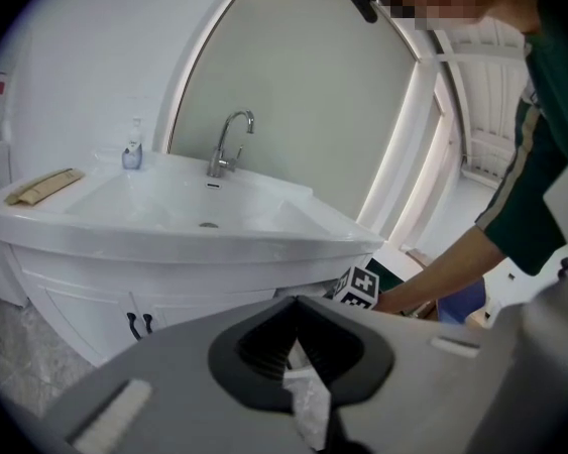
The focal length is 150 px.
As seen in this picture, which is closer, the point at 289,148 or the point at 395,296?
the point at 395,296

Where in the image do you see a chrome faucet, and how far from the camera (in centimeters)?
(215, 161), 50.2 centimeters

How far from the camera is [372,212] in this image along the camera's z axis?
4.228 feet

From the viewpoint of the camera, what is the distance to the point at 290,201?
62.6 centimetres

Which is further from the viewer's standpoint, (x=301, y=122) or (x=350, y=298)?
(x=301, y=122)

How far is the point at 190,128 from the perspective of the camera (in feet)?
1.822

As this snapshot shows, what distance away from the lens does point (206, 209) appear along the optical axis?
0.505 m

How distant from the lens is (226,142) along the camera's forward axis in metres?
0.651

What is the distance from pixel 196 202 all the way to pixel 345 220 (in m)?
0.562

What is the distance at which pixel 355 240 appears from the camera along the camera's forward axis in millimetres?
363

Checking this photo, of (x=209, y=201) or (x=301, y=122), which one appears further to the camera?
(x=301, y=122)

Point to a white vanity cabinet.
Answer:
(77,296)

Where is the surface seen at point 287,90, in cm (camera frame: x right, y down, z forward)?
(0.7, -70.4, 62.2)

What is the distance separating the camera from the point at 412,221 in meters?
1.745

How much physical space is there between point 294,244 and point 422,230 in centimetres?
315.2

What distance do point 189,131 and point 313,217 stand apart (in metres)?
0.665

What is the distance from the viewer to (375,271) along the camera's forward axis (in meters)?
0.573

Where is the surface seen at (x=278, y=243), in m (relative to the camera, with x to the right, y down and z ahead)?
(-0.008, 0.027, 0.247)

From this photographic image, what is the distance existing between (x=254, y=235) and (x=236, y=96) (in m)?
0.728
